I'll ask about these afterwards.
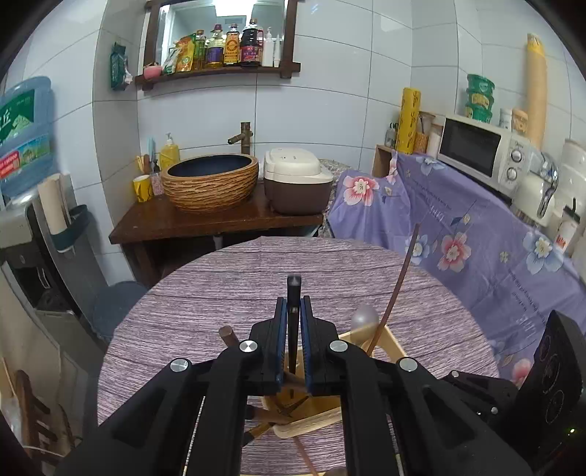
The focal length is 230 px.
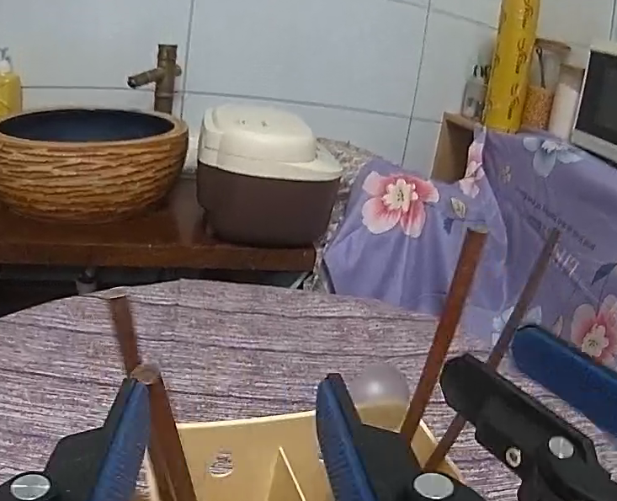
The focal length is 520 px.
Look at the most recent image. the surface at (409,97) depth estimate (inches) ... 52
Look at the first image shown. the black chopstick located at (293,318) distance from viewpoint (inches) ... 4
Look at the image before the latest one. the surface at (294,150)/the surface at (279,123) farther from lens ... surface at (279,123)
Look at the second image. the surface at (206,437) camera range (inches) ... 9
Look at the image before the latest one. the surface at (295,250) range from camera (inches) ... 23
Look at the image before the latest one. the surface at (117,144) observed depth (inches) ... 25
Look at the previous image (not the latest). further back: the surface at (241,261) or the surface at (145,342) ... surface at (241,261)
